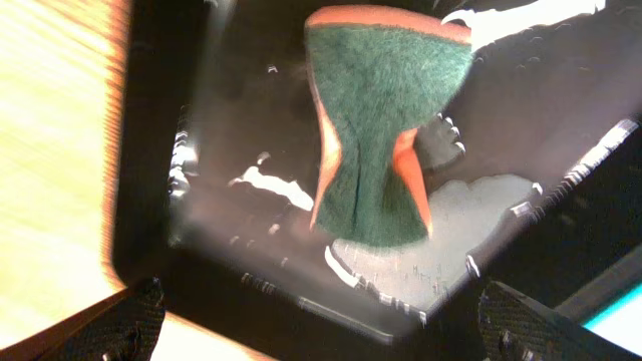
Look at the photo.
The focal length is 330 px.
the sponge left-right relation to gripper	right
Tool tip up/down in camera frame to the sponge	up
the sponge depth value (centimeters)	10.1
